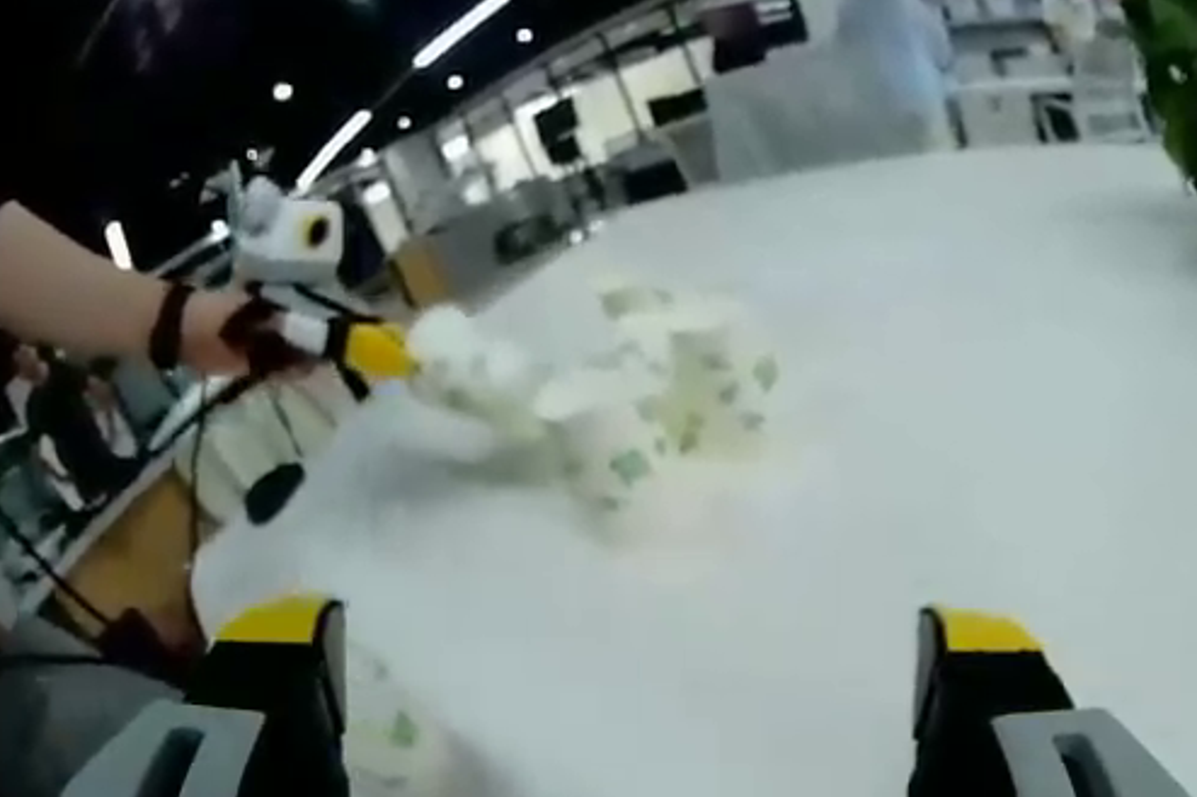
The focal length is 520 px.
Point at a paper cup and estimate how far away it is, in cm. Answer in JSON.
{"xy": [602, 417], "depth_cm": 23.8}
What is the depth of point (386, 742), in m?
0.151
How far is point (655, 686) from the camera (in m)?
0.183
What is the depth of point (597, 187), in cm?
495.4
